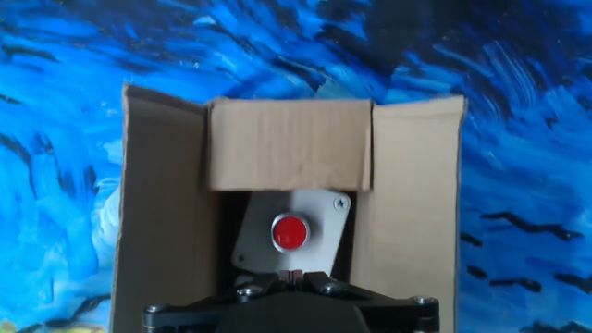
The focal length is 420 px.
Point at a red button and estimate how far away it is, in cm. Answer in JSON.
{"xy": [290, 231], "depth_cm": 29.0}
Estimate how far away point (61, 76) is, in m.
0.40
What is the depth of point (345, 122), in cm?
26.3
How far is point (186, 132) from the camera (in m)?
0.25
